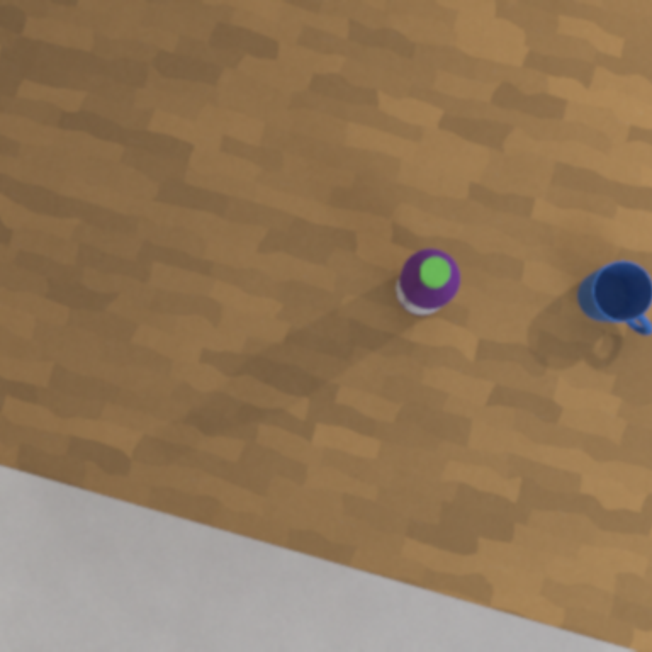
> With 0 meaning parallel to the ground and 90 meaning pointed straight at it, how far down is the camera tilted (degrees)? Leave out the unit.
85
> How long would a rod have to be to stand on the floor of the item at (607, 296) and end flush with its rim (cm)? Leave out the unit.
7
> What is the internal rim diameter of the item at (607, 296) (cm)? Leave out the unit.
7
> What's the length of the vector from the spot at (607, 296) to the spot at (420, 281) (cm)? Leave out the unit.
31
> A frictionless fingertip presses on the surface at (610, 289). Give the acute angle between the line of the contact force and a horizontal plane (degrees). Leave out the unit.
90
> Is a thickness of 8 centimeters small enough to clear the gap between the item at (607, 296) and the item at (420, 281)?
yes
